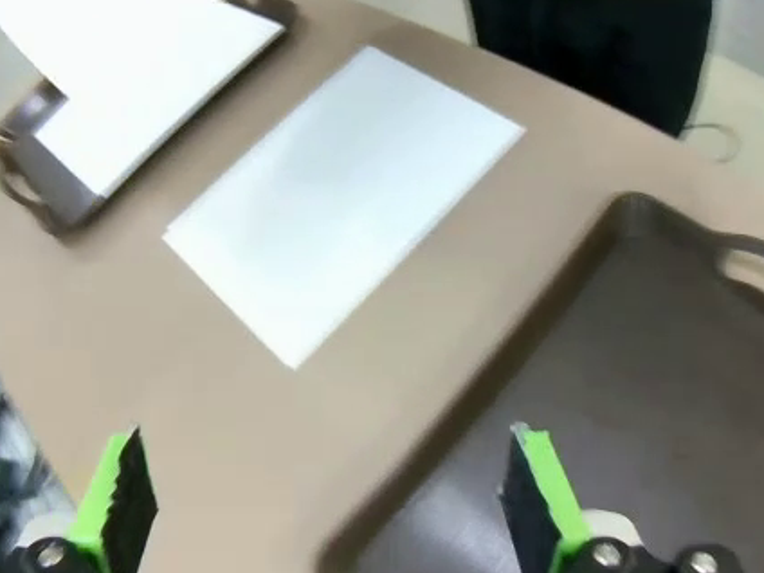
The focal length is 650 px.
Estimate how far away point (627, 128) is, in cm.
54.3
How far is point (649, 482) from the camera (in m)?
0.39
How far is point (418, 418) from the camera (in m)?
0.48
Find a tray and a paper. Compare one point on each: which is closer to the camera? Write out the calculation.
Tray: at (709, 415), depth: about 40.0 cm
Paper: at (328, 202), depth: about 60.4 cm
Comparison: 40.0 < 60.4
Closer: tray
